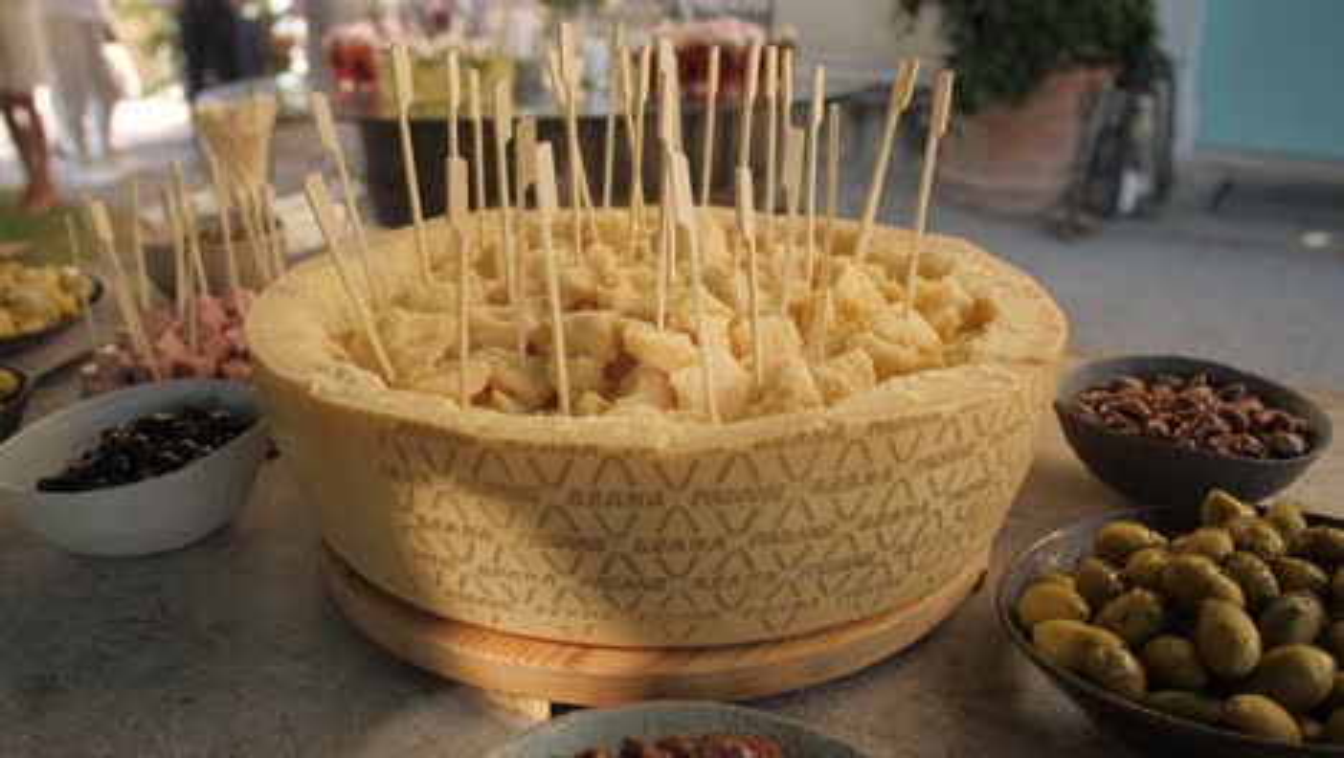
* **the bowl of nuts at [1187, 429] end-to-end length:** 14.2 cm
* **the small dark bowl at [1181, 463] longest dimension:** 13.3 cm
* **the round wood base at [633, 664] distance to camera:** 77.0 cm
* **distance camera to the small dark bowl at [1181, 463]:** 88.2 cm
